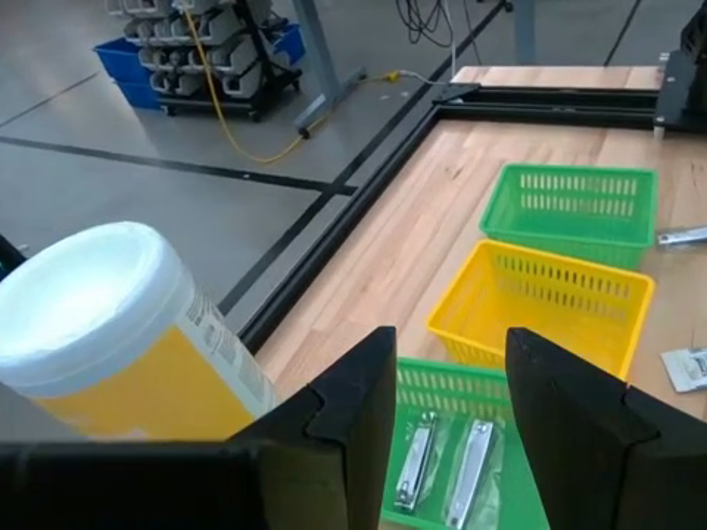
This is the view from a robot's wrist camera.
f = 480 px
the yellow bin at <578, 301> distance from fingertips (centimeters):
34.2
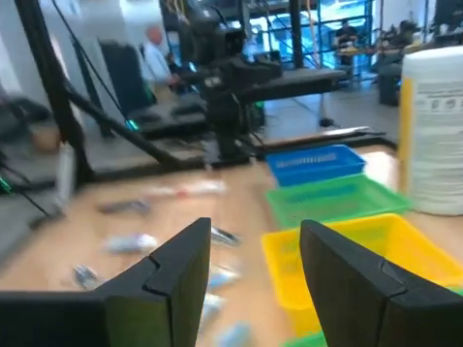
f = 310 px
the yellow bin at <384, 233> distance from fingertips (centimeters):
28.5
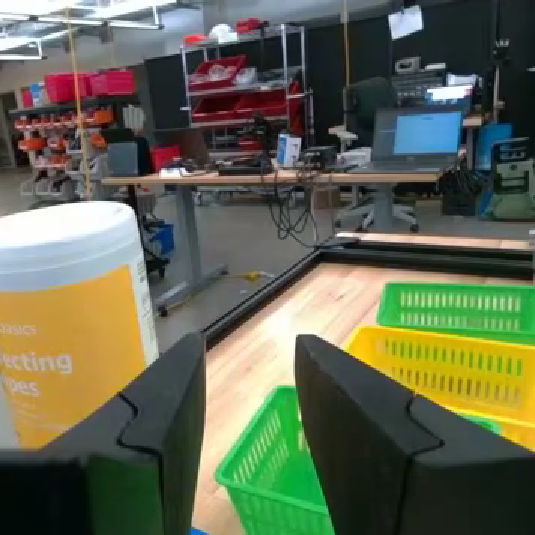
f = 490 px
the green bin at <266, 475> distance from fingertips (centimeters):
26.7
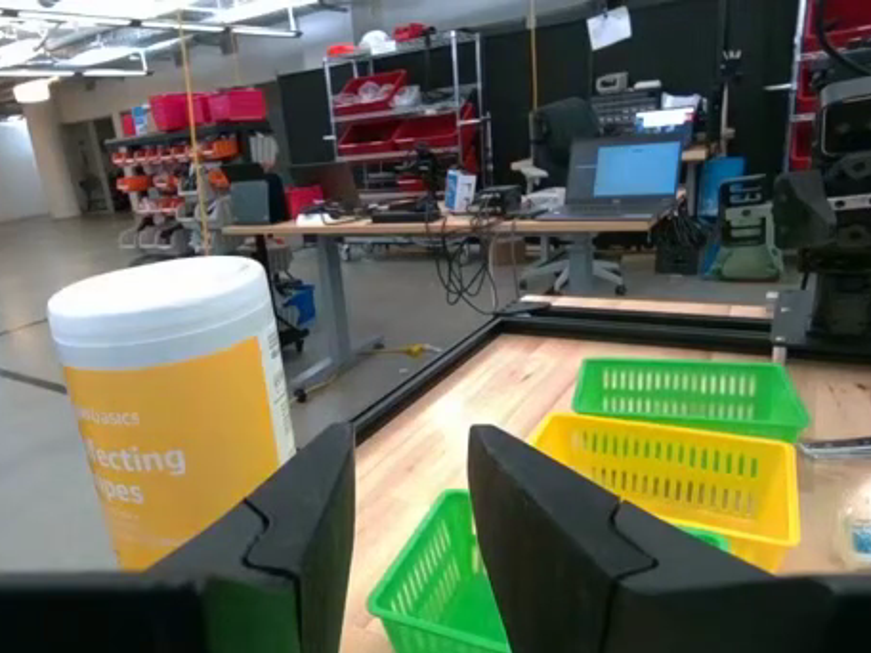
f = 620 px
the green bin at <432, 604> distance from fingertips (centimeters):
26.7
